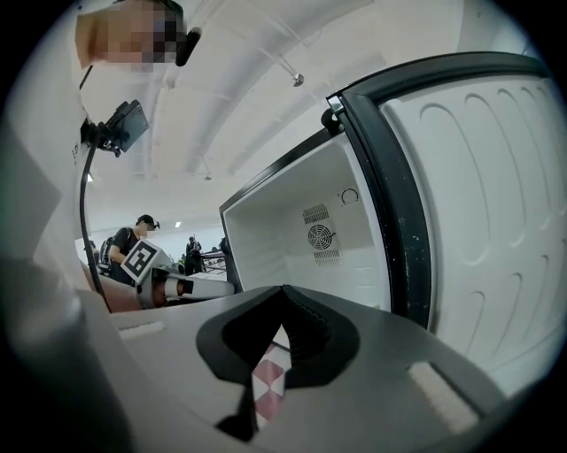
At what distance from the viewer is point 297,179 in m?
0.266

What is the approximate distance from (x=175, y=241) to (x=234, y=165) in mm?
3550

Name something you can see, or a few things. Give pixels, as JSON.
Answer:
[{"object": "door", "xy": [478, 221]}]

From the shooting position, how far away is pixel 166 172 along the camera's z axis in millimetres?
3119

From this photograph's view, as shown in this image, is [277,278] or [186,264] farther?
[186,264]

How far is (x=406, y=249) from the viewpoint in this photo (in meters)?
0.089

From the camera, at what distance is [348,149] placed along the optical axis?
15.3 centimetres

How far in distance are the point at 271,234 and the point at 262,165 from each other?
14.372 feet

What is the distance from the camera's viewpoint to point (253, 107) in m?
2.354

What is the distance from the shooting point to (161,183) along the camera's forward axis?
3.230m

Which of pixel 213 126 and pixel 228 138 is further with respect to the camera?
pixel 228 138

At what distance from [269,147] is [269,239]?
13.669 ft

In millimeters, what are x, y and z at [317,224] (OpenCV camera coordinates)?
(114, 2, 434)

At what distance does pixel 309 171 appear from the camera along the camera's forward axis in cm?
24.0

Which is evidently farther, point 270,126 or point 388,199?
point 270,126

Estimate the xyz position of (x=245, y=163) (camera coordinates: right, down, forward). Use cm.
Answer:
(-128.3, -208.7, 428.4)

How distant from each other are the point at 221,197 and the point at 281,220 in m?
4.697

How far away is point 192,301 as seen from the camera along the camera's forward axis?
0.525ft
